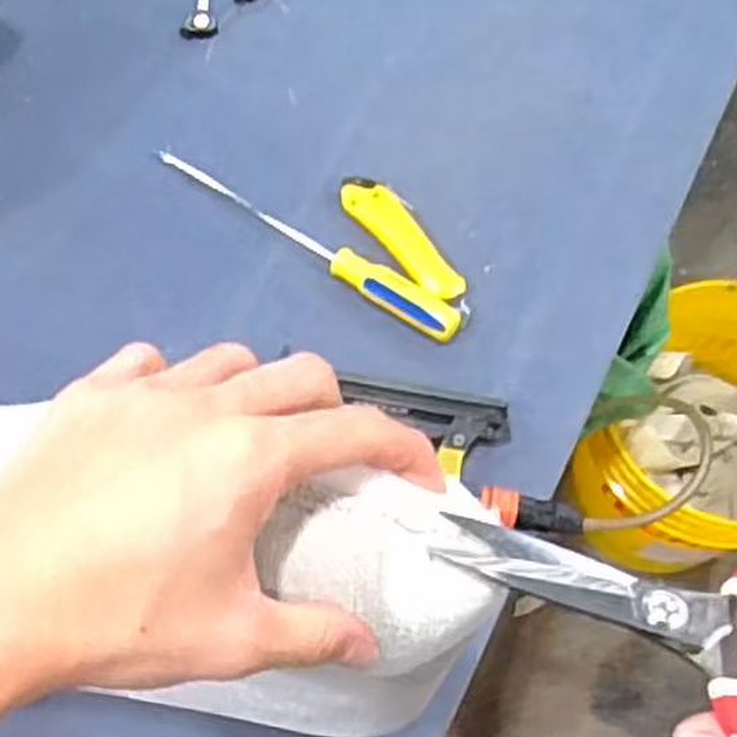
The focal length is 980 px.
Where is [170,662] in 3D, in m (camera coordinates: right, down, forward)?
(-0.056, 0.084, 0.272)

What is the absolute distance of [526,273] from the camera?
80.5 centimetres

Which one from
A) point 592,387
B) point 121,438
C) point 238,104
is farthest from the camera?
point 238,104

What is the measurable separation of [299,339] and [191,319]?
0.094 m

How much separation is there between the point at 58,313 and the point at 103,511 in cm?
56.4

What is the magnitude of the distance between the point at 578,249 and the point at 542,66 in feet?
0.668

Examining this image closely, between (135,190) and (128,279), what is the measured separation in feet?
0.266

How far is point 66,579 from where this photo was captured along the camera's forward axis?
10.06 inches

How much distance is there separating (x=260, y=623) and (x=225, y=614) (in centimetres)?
1.5

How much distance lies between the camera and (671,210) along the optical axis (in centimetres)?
82.1

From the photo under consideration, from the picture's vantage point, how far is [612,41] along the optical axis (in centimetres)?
91.0

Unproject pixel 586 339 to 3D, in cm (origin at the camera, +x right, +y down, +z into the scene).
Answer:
(17.0, -2.2, 77.6)

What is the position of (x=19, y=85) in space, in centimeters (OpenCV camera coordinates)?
(-31.4, -25.4, 87.2)

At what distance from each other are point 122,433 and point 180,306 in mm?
524

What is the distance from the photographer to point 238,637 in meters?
0.284

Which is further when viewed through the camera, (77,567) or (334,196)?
(334,196)

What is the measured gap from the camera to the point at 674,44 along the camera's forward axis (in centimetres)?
89.9

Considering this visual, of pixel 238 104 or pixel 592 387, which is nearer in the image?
pixel 592 387

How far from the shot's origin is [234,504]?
280 mm

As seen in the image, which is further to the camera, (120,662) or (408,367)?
(408,367)

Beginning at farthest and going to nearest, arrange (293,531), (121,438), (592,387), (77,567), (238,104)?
1. (238,104)
2. (592,387)
3. (293,531)
4. (121,438)
5. (77,567)

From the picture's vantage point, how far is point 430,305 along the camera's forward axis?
2.546 ft

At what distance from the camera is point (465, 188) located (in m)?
0.846
